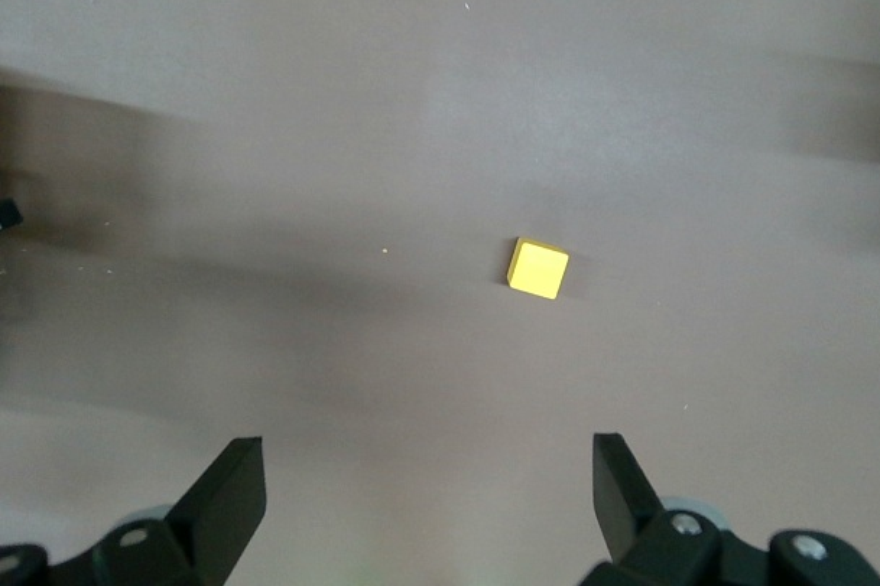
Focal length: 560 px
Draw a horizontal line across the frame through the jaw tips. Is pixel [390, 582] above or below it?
below

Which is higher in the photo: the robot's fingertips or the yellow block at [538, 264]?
the yellow block at [538, 264]

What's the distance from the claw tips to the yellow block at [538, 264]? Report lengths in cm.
42.1

